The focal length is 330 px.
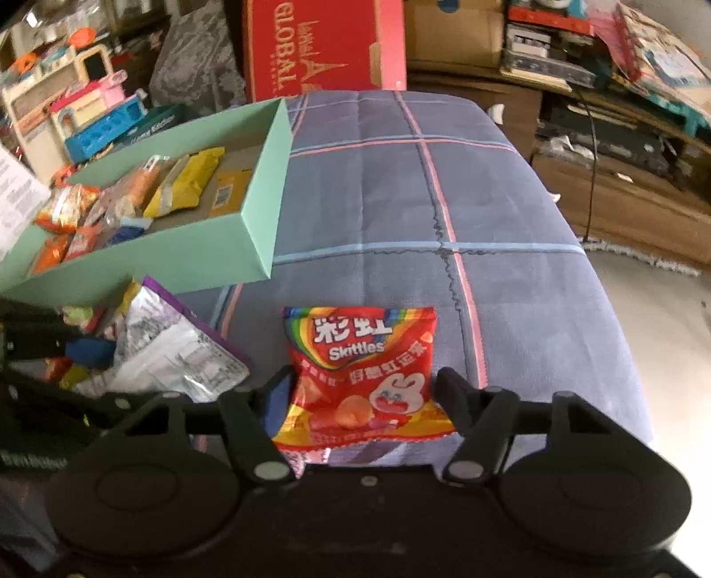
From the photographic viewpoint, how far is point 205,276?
212 millimetres

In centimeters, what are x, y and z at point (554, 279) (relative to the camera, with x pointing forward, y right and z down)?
(20.8, 13.2, -1.0)

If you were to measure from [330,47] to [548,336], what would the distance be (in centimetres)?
62.9

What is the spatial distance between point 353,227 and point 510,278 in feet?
0.40

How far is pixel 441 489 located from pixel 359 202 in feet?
0.80

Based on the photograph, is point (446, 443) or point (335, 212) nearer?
point (446, 443)

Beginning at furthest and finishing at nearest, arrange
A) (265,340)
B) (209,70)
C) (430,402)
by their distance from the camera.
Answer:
(209,70)
(265,340)
(430,402)

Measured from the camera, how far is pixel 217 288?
22.2cm

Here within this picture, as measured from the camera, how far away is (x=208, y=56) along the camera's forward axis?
0.78 metres

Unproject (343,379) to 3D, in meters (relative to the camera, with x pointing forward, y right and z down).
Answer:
(0.136, -0.010, 0.036)

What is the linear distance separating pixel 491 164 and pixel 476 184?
5.1 centimetres

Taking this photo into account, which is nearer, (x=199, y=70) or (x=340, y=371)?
(x=340, y=371)

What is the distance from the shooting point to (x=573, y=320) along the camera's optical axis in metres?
0.18

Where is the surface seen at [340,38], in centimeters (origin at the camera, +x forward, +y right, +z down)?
(49.6, -5.3, -49.1)

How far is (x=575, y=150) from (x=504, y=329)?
729 millimetres

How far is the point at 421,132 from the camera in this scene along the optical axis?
35.0 centimetres

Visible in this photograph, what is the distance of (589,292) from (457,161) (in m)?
0.18

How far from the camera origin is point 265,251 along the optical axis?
0.22m

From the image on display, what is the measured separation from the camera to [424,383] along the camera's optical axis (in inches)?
5.16

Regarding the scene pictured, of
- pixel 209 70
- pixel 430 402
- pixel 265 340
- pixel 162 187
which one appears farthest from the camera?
pixel 209 70

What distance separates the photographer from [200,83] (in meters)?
0.83

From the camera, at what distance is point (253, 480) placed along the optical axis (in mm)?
51

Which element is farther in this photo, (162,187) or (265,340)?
(162,187)
